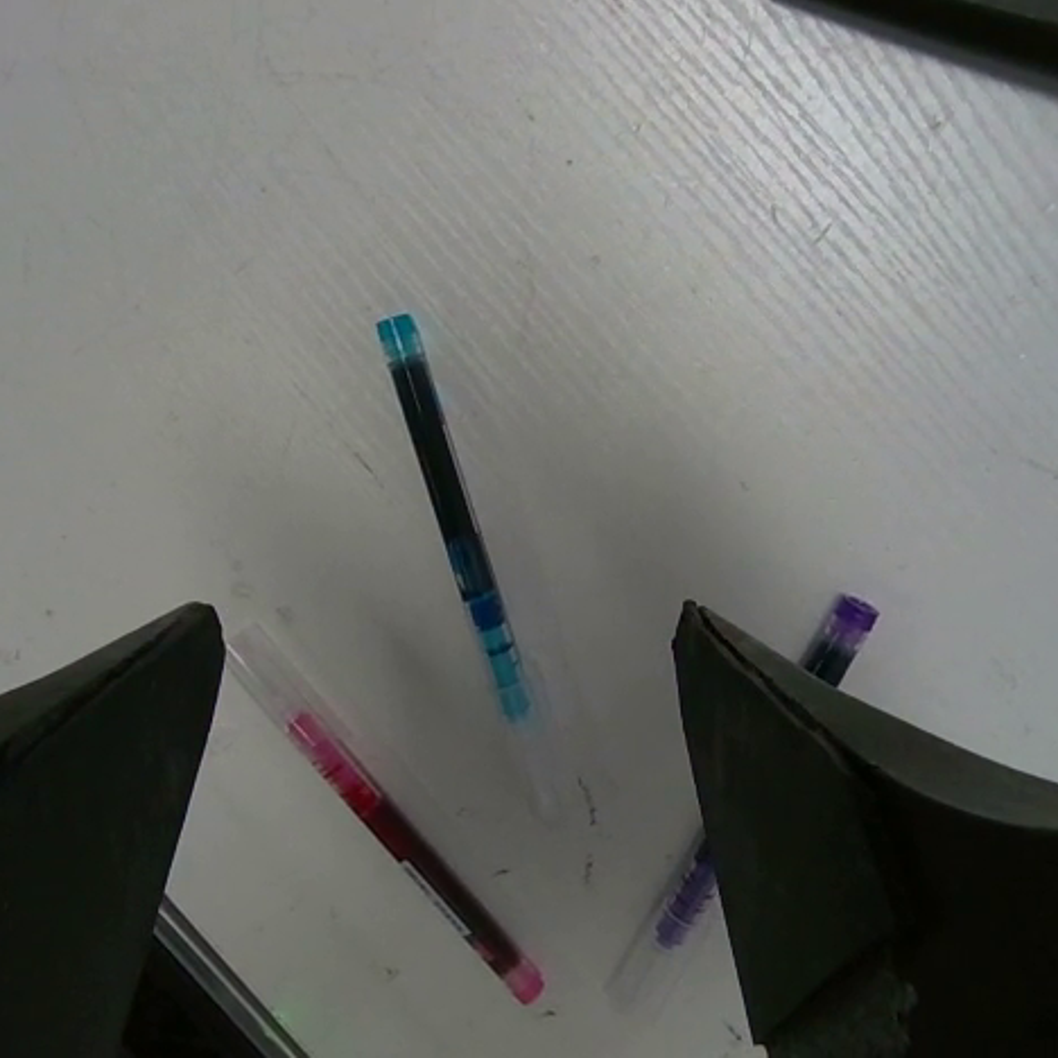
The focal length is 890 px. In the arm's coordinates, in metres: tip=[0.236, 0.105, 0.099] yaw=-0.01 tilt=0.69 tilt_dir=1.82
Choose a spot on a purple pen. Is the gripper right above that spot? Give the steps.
Purple pen: pixel (643, 980)
Where the gripper would land: (533, 517)
Gap right in the image ≈ 0.035 m
Gap up in the image ≈ -0.141 m
Image right, in the arm's axes = (cos(yaw), sin(yaw)) = (cos(-0.01), sin(-0.01)) = (1.000, -0.010)
Image up, in the arm's axes = (-sin(yaw), cos(yaw)) = (0.010, 1.000)
Move = gap right × image right + gap up × image up = 0.035 × (1.000, -0.010) + (-0.141) × (0.010, 1.000) = (0.034, -0.141) m
Target = tip + move = (0.236, 0.105) + (0.034, -0.141) = (0.270, -0.036) m
Length of the move = √(0.034² + (-0.141)²) = 0.145 m
Lined up (within 0.02 m)? 0.145 ≥ 0.02, so no
